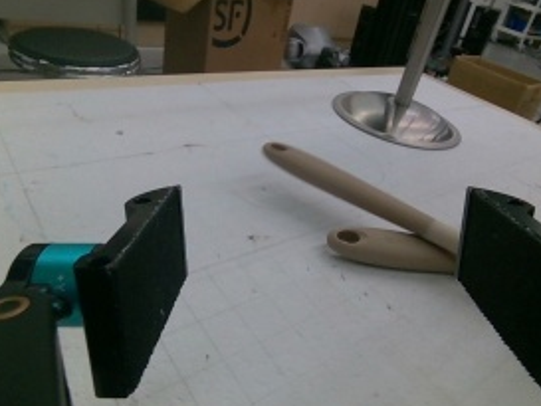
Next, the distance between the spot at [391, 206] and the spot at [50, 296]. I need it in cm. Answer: The spot at [50, 296] lies at a distance from the spot at [391, 206] of about 23.2 centimetres.
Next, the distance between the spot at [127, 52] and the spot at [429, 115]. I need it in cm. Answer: The spot at [429, 115] lies at a distance from the spot at [127, 52] of about 93.6 centimetres.
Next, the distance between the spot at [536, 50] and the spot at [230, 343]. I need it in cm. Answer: The spot at [230, 343] lies at a distance from the spot at [536, 50] of about 503.4 centimetres.
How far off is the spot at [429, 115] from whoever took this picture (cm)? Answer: Along the camera's viewing axis, the spot at [429, 115] is 49.0 centimetres out.
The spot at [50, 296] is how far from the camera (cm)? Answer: The spot at [50, 296] appears at a camera distance of 6.9 centimetres.
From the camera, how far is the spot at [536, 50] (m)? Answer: In this image, the depth of the spot at [536, 50] is roughly 4.164 metres.
